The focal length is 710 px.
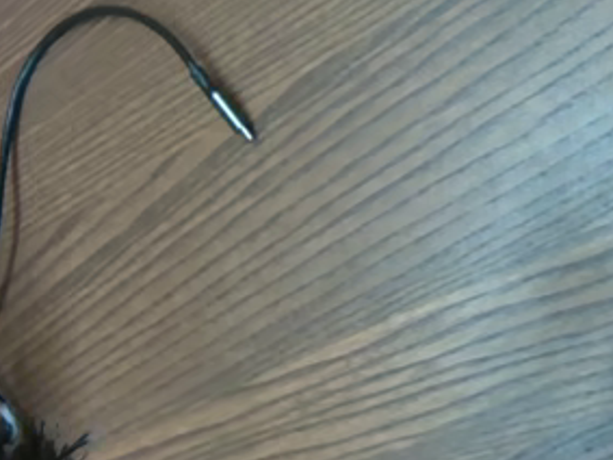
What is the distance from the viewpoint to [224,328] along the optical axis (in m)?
0.358

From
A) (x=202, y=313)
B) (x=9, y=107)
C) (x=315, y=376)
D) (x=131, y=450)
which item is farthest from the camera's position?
(x=9, y=107)

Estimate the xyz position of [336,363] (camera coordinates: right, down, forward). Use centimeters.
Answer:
(1.6, 6.1, 33.0)

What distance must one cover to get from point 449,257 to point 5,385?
0.271 m

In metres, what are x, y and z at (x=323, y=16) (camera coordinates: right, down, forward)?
(0.009, -0.100, 0.326)

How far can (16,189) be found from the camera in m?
0.419

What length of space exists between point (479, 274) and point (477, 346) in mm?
31

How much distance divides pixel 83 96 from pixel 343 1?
0.157 metres

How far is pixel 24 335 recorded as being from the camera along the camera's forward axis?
16.50 inches

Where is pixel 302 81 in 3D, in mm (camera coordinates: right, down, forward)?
(-1, -70, 333)

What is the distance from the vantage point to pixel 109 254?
390 millimetres

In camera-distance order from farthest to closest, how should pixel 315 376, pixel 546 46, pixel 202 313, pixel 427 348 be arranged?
pixel 202 313 > pixel 315 376 > pixel 427 348 > pixel 546 46

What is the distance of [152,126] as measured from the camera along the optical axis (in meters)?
0.374

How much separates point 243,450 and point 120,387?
0.078 metres

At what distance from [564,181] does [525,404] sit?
3.76 inches

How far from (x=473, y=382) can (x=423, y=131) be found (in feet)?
0.367

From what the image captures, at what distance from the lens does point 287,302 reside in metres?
0.341

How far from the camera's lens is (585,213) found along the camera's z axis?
274 millimetres

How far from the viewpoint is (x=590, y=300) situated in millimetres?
275

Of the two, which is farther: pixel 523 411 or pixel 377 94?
pixel 377 94

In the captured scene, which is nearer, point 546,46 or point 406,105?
point 546,46

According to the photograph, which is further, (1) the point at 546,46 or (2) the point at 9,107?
(2) the point at 9,107

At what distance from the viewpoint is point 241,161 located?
0.350 m
